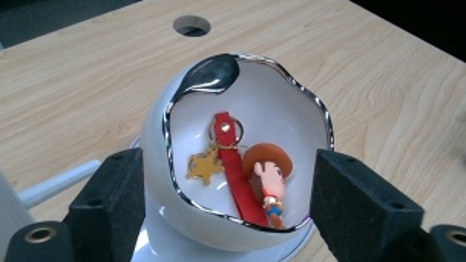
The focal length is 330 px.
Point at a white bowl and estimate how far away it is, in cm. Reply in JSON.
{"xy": [281, 112], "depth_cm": 26.1}
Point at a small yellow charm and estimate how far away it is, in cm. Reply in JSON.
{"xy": [204, 166], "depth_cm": 27.2}
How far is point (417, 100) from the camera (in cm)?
38.7
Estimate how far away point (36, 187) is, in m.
0.13
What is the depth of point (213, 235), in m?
0.20
